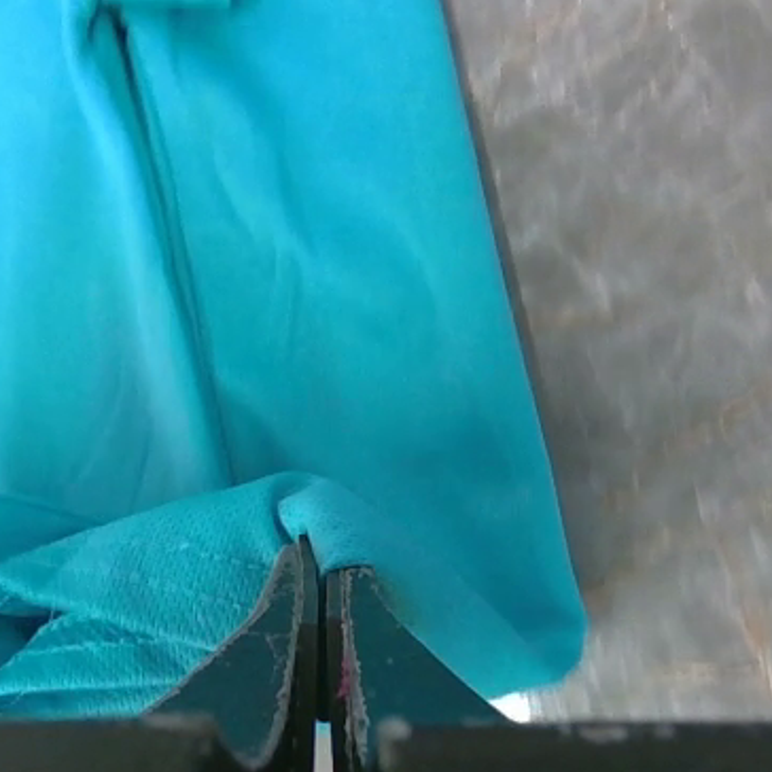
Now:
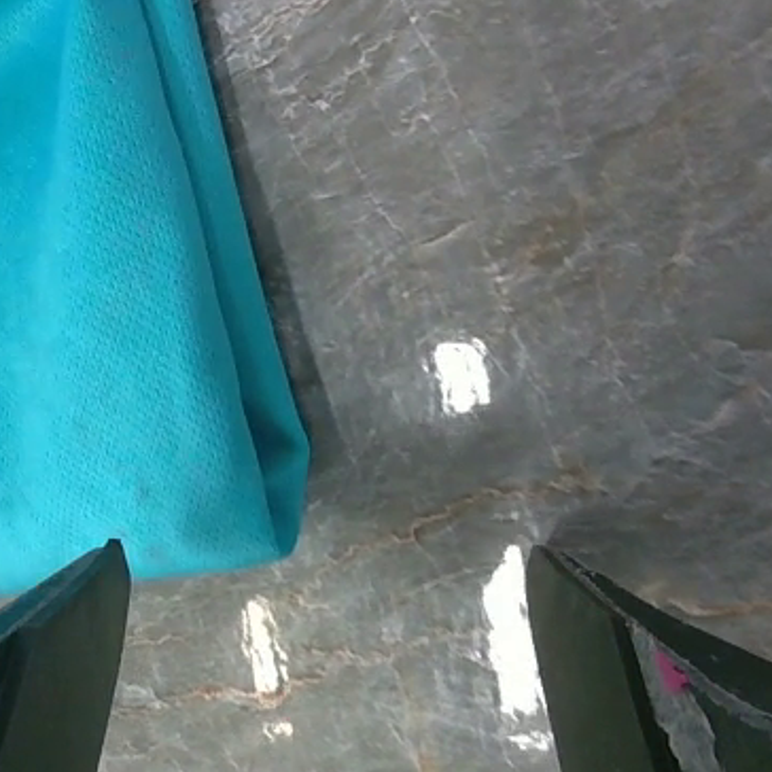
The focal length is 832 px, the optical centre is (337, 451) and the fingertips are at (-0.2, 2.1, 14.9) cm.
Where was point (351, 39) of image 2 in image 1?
[642, 71]
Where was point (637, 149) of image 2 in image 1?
out of view
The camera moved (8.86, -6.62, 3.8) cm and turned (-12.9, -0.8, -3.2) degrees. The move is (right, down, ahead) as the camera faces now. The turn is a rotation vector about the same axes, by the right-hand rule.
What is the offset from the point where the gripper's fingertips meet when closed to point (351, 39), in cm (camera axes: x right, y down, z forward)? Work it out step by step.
Same point in image 1: (642, 71)
Lens distortion: small
Without the rotation = (642, 71) rotated by (12.9, 0.8, 3.2) degrees = (730, -167)
Parallax in x = 730 - 351 = 379 px
Pixels from centre = 730 - 337 = 393 px
Depth = (focal length × move right - pixels from centre × move ahead) / parallax = (832 × 8.86 - 393 × 3.8) / 379 = (7371.52 - 1493.4) / 379 = 5878.12 / 379 = 15.5 cm
Right of the camera = (x - centre x) × depth / focal length = (351 - 337) × 15.5 / 832 = 0.3 cm
Down from the camera = (y - centre y) × depth / focal length = (39 - 451) × 15.5 / 832 = -7.7 cm
Offset = (right, down, depth) - fingertips = (0.3, -7.7, 15.5) - (-0.2, 2.1, 14.9) = (0.5, -9.8, 0.6) cm
Is that point where the fingertips would close? no
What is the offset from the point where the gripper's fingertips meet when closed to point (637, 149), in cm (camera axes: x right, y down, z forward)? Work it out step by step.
Same point in image 1: out of view, so can't triangulate
Depth ≈ 13.3 cm
Right of the camera = (x - centre x) × depth / focal length = (637 - 337) × 13.3 / 832 = 4.8 cm
Down from the camera = (y - centre y) × depth / focal length = (149 - 451) × 13.3 / 832 = -4.8 cm
Offset = (right, down, depth) - fingertips = (4.8, -4.8, 13.3) - (-0.2, 2.1, 14.9) = (5.0, -6.9, -1.6) cm
Is that point where the fingertips would close? no
